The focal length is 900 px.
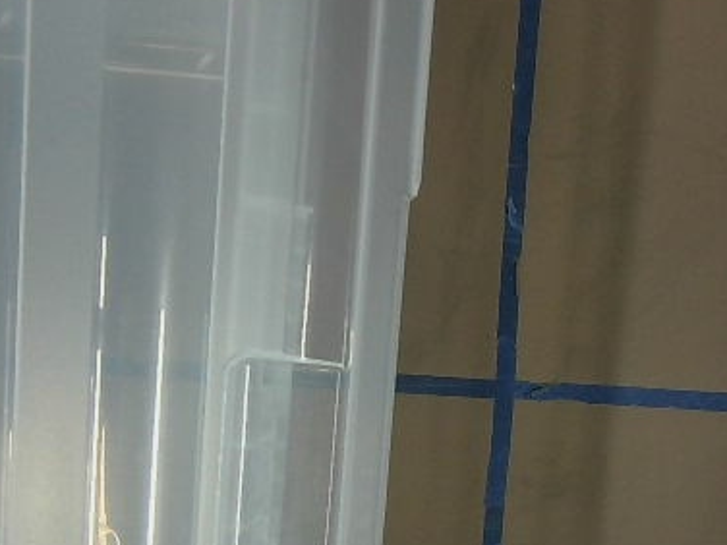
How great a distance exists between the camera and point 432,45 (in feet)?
1.497

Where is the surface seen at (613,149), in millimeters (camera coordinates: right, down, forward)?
(126, -62, 450)

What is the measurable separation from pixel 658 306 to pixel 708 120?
0.315 feet

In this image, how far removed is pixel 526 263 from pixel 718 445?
139 millimetres

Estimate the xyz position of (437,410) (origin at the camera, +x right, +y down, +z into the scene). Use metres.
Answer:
(0.039, 0.072, 0.464)

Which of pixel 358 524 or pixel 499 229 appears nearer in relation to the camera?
pixel 358 524

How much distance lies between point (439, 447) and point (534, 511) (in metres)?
0.061

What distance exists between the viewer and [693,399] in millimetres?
452

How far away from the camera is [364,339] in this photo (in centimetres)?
29.5

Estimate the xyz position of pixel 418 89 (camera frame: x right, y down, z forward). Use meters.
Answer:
(0.017, -0.057, 0.284)

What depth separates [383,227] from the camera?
29.2 cm

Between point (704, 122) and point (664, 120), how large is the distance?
2.0cm

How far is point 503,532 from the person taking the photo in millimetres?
464

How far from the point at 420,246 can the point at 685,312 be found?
0.460 feet

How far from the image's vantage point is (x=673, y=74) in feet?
1.461

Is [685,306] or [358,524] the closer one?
[358,524]

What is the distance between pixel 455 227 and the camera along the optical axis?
459mm

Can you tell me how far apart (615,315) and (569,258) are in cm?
3.9

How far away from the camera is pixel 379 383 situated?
295 millimetres

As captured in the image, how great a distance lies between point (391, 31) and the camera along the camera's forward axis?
0.923ft
